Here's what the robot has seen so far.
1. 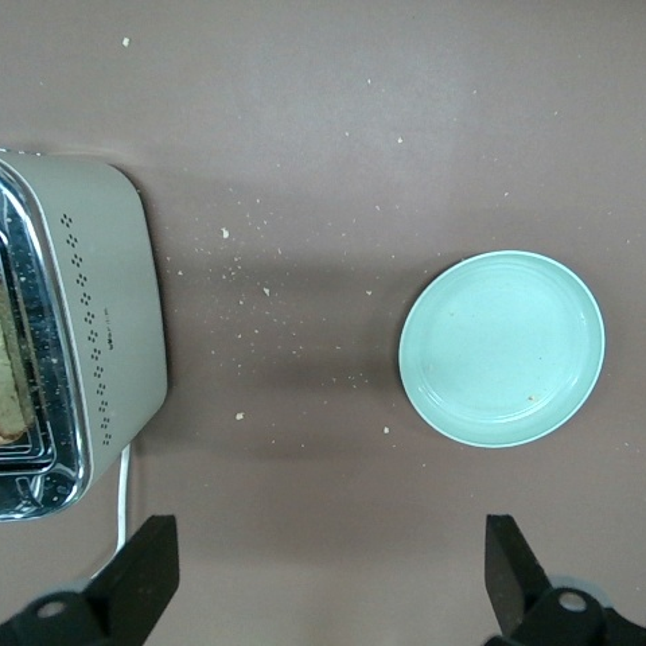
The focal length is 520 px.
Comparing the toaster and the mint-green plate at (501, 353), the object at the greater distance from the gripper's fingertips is the mint-green plate.
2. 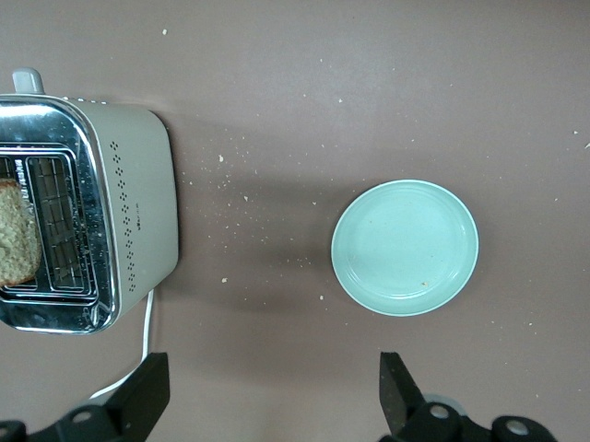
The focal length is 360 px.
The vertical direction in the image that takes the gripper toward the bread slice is up.
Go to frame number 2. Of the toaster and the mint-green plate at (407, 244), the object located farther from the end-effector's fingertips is the mint-green plate.
